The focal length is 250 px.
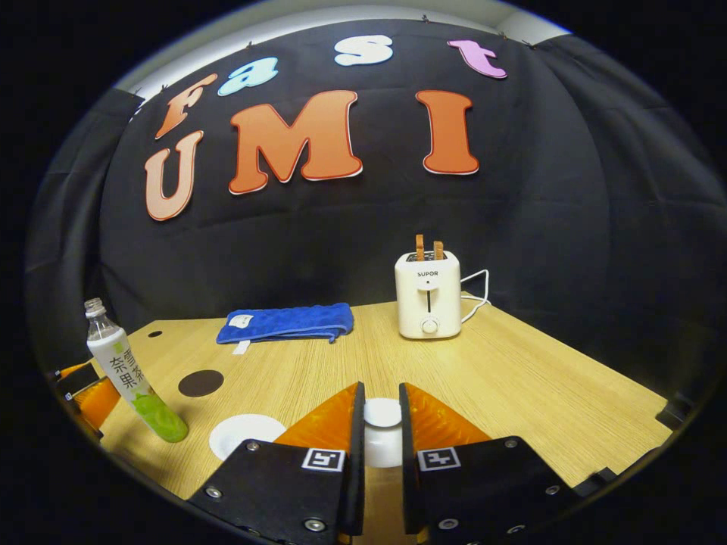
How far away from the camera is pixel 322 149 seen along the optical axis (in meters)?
0.550

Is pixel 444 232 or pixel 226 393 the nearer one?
pixel 226 393

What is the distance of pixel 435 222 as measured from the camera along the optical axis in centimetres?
60.5

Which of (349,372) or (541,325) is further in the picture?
(541,325)

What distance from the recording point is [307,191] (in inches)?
22.96

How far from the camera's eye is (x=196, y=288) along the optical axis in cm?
63.2

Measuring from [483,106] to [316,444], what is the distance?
830 mm

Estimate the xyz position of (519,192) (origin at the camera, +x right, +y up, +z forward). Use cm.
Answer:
(43.1, 25.8, 54.1)

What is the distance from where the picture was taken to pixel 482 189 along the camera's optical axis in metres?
0.568

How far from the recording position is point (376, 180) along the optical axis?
576mm

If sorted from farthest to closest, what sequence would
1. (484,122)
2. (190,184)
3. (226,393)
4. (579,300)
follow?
(190,184), (484,122), (579,300), (226,393)

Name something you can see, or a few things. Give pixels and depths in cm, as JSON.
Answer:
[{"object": "white teacup lid", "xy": [382, 412], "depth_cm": 10.8}]

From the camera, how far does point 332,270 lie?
642 millimetres

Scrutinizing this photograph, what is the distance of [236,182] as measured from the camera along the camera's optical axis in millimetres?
567

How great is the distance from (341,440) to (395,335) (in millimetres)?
399

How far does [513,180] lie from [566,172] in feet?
0.564

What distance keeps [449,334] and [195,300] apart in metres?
0.736

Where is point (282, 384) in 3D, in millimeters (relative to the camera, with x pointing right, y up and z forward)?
(-126, -191, 320)
